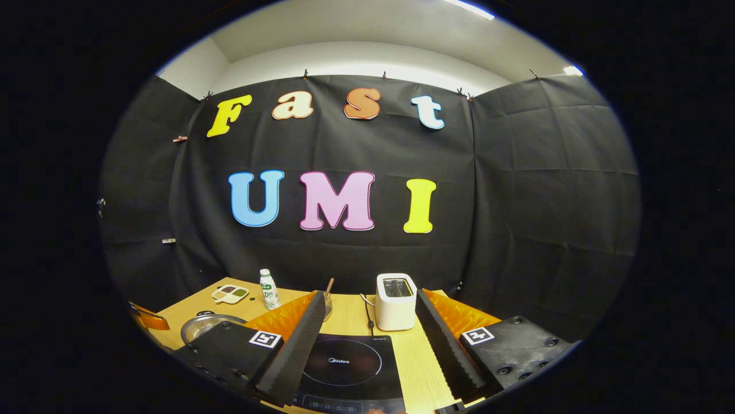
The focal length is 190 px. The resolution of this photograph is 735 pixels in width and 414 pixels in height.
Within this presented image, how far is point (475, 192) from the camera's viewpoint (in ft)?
3.12

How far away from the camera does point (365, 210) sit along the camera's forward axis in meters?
0.89

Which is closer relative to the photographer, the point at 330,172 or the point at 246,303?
the point at 246,303

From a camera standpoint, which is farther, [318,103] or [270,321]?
[318,103]

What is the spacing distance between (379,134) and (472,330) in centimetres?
98.6

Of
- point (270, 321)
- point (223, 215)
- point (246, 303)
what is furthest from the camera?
point (223, 215)

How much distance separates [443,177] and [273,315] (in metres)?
1.00

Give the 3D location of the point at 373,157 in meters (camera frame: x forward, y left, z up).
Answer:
(0.888, -0.024, 0.310)

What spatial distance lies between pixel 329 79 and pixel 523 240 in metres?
1.47

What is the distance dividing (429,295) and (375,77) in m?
1.31

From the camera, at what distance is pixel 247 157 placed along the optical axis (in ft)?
2.59

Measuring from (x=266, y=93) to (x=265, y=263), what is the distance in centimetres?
114.1

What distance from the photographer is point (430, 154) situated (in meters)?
0.92

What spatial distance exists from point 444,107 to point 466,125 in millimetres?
196

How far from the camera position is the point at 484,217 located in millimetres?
881

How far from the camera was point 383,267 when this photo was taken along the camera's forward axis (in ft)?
3.01

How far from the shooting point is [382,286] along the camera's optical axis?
0.58m

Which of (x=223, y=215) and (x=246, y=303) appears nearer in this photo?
(x=246, y=303)

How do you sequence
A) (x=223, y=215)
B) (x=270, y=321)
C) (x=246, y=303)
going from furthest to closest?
(x=223, y=215) > (x=246, y=303) > (x=270, y=321)

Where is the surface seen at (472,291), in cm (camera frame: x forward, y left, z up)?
(86.4, -61.0, -52.9)

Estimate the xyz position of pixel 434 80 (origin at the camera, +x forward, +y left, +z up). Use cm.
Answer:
(100.2, -50.6, 115.0)

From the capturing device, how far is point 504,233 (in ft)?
2.46

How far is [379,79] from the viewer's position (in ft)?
2.96
